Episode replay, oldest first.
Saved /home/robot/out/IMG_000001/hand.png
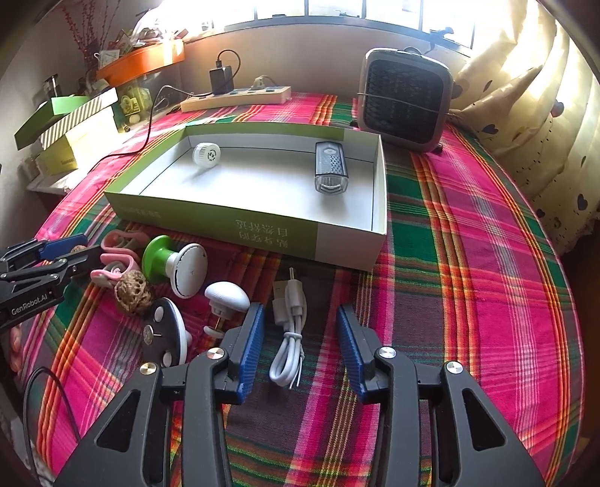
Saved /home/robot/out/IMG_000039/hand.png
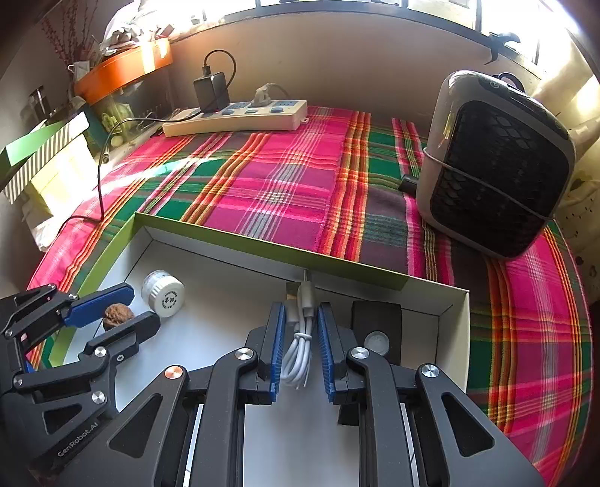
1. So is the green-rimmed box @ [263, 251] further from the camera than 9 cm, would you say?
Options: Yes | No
Yes
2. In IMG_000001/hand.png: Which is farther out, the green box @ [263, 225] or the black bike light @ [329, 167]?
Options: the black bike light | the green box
the black bike light
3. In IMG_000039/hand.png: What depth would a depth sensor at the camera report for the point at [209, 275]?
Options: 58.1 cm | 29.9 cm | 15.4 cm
15.4 cm
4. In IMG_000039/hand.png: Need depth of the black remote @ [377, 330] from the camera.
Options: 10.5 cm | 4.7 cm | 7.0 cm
10.5 cm
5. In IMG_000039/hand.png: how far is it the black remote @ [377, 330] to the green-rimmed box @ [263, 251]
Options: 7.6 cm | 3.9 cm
7.6 cm
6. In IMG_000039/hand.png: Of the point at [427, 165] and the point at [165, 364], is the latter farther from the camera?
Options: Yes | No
No
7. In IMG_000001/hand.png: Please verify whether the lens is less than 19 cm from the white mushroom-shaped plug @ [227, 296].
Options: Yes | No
Yes
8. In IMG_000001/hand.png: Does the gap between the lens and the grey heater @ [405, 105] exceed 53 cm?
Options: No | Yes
No
